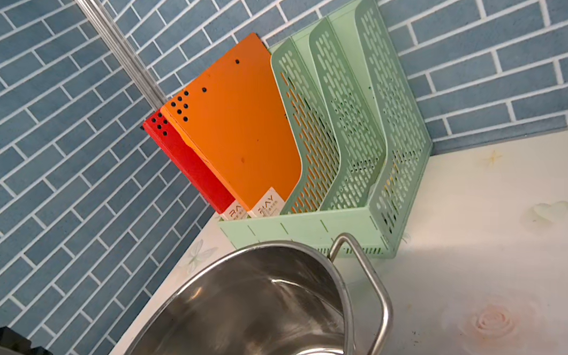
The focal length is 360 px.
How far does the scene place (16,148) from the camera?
689mm

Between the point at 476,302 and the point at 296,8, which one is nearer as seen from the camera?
the point at 476,302

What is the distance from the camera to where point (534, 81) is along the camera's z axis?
0.56 metres

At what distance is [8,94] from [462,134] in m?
0.88

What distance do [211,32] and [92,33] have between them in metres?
0.33

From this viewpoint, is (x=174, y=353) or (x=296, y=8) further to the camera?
(x=296, y=8)

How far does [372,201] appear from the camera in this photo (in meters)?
0.50

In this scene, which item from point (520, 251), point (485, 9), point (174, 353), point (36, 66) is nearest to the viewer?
point (174, 353)

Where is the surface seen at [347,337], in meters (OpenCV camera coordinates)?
(0.041, 0.100, 0.247)

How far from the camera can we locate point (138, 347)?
1.243 ft

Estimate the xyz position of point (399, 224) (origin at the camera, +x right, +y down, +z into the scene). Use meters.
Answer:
(0.166, 0.065, 0.551)

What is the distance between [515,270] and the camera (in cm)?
42.5

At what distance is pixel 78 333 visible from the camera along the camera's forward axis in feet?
2.40

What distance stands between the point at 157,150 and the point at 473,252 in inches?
29.51

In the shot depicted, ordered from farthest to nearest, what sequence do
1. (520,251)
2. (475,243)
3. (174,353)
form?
(475,243)
(520,251)
(174,353)

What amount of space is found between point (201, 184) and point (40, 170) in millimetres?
364

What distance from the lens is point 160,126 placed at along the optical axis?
632mm

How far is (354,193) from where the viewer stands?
68.1 centimetres

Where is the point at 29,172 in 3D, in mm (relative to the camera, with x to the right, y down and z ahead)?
(-534, -9, 702)

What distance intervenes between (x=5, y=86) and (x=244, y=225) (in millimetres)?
563

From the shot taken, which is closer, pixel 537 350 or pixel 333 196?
pixel 537 350

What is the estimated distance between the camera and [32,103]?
72.4 centimetres

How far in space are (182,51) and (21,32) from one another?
34.3 cm
